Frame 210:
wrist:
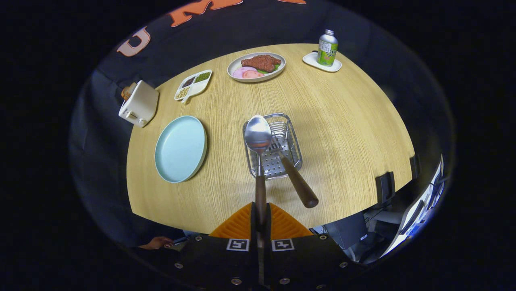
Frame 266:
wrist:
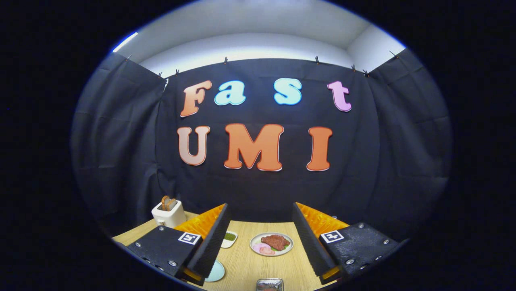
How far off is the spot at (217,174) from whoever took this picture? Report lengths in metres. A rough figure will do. about 0.82 m
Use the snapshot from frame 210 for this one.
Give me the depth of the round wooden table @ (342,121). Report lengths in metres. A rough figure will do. about 0.26 m
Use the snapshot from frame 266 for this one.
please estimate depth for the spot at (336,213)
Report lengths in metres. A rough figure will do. about 0.74 m
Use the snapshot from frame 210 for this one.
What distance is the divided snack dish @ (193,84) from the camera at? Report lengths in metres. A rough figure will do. about 0.40 m
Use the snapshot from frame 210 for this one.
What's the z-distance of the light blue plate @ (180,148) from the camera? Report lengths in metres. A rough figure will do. about 0.33 m
